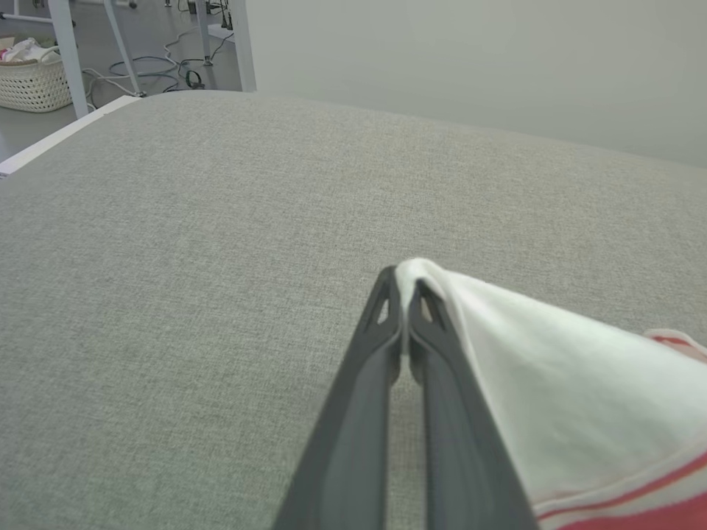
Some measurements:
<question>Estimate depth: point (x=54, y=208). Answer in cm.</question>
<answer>26.6 centimetres</answer>
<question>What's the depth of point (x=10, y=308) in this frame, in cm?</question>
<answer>20.5 centimetres</answer>
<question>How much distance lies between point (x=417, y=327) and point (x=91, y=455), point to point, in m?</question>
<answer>0.163 metres</answer>
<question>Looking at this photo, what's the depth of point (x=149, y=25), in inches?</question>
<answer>76.7 inches</answer>
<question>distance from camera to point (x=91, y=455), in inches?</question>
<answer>6.3 inches</answer>
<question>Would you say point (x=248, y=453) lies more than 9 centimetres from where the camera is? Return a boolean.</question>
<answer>true</answer>
